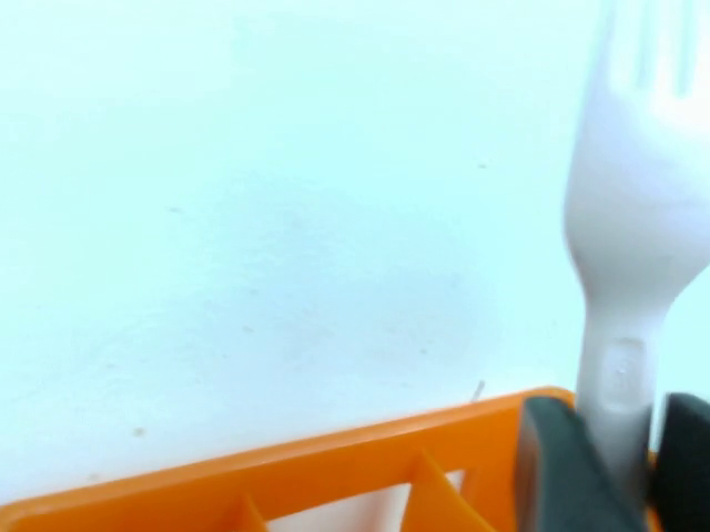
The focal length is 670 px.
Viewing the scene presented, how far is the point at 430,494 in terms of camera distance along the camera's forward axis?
0.246m

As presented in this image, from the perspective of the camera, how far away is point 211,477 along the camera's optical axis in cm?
20.5

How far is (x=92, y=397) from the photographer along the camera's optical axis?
18.2cm

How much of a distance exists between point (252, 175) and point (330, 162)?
2.5 cm

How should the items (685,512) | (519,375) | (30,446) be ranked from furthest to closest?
(519,375) > (30,446) > (685,512)

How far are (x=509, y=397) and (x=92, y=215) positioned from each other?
0.181 metres

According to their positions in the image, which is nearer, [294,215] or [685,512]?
[685,512]

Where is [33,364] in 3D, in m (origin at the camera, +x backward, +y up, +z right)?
(-0.171, -0.022, -0.080)

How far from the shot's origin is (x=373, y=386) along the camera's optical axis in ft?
0.768

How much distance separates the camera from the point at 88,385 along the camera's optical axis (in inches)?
7.09

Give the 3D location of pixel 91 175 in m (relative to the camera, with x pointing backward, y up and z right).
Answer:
(-0.166, 0.025, -0.064)

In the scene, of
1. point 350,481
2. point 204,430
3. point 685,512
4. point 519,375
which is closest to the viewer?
point 685,512

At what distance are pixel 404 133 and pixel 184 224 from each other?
0.243ft

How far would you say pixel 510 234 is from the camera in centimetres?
24.2

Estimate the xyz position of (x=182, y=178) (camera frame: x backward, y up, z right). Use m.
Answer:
(-0.178, 0.026, -0.044)

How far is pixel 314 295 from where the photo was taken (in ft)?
0.680

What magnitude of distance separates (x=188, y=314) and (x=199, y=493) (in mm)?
58

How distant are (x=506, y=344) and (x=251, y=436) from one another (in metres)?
0.107

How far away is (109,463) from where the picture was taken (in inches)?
7.56

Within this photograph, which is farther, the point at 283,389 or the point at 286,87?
the point at 283,389

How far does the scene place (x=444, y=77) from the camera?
0.211m

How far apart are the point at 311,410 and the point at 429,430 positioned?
5.1cm

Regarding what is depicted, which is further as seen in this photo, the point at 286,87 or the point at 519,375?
the point at 519,375
